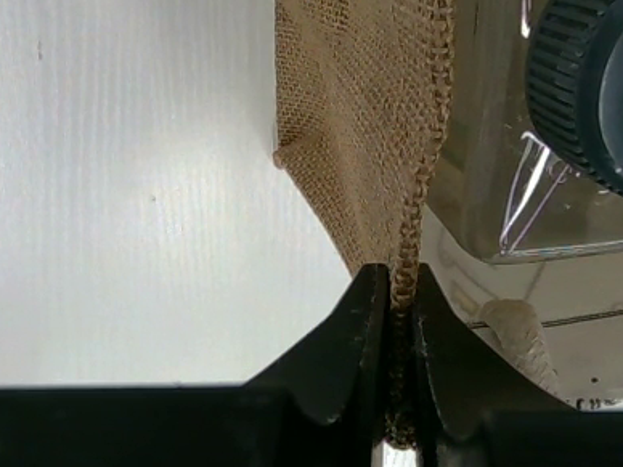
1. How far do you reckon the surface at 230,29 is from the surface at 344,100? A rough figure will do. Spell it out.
nine centimetres
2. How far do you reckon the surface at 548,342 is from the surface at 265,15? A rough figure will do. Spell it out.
sixteen centimetres
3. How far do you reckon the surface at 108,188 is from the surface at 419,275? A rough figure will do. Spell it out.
sixteen centimetres
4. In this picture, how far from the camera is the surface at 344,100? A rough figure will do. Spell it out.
seventeen centimetres
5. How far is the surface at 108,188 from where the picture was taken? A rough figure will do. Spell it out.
twenty-six centimetres
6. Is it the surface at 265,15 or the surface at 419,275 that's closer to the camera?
the surface at 419,275
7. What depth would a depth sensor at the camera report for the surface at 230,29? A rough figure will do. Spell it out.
twenty-four centimetres
